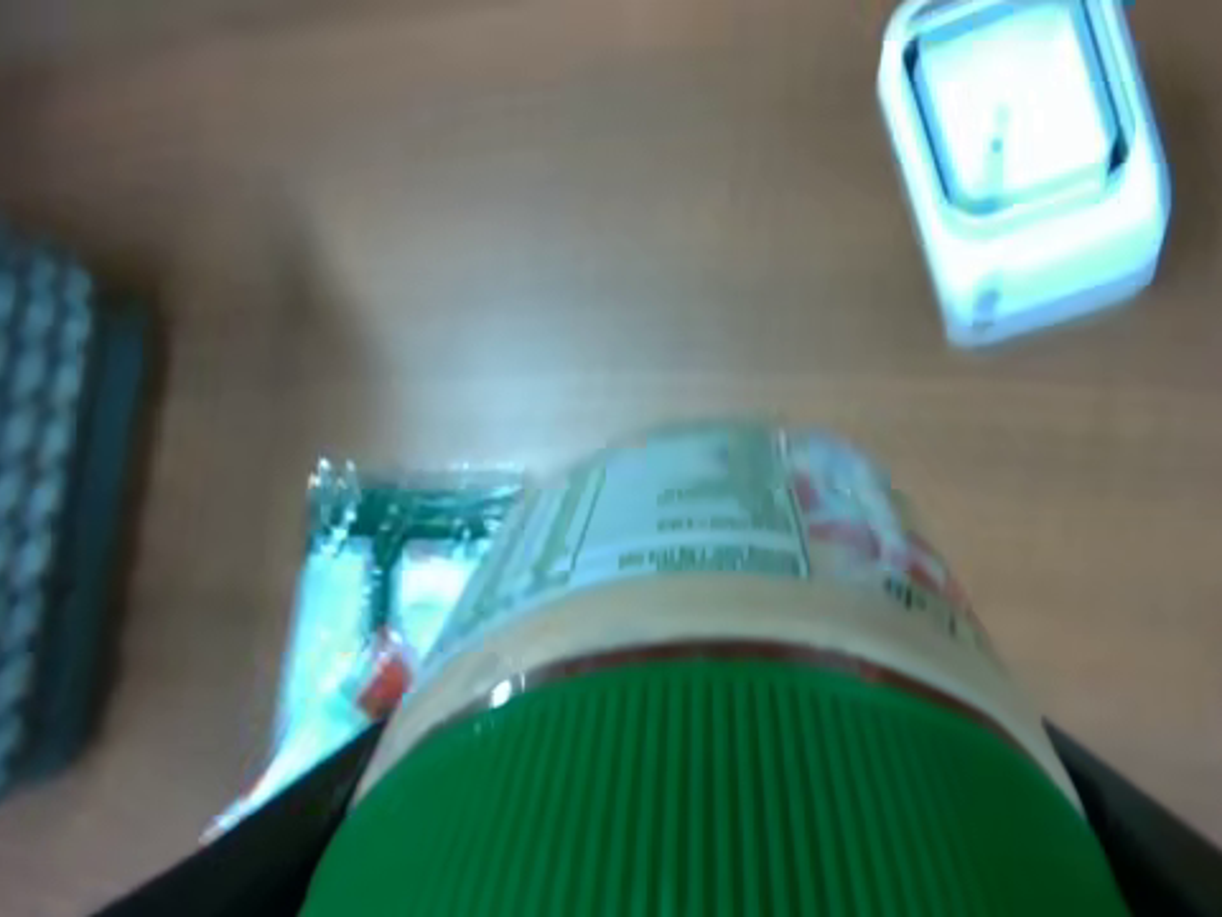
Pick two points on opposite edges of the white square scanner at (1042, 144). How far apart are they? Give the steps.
Actual size ≈ 9.3 cm
Edge pixels: (905, 185), (1149, 114)
Size in pixels = √((1149 − 905)² + (185 − 114)²) = 254 px
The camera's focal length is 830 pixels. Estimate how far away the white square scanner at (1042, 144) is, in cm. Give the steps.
Depth = focal length × actual size / size in pixels = 830 × 9.3 / 254 = 30.4 cm
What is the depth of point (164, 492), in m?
0.528
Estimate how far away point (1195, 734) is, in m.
0.330
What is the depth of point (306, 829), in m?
0.068
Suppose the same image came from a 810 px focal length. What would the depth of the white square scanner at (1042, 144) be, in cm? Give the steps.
Depth = focal length × actual size / size in pixels = 810 × 9.3 / 254 = 29.7 cm
